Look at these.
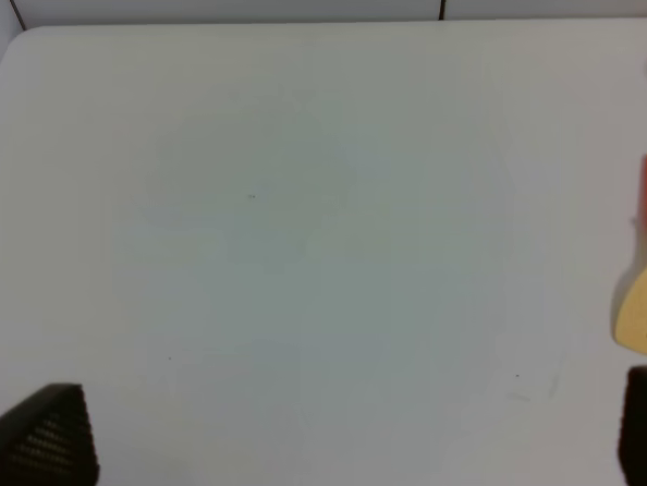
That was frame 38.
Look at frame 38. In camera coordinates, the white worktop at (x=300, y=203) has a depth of 482 mm.
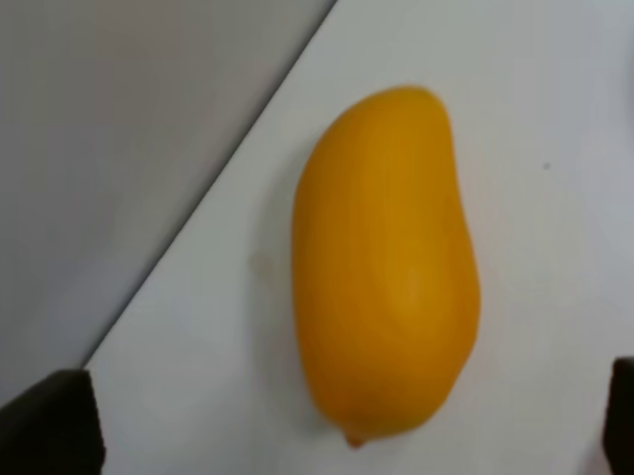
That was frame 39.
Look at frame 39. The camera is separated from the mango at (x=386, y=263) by 192 mm.
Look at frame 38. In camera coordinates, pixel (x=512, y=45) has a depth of 603 mm.
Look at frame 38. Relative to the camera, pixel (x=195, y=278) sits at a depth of 439 mm.
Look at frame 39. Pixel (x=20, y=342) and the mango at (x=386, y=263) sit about 147 mm from each other.
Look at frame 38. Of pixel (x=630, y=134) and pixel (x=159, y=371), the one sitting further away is pixel (x=630, y=134).
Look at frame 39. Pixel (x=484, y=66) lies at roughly 251 mm from the camera.
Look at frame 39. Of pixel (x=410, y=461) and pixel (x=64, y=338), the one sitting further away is pixel (x=64, y=338).
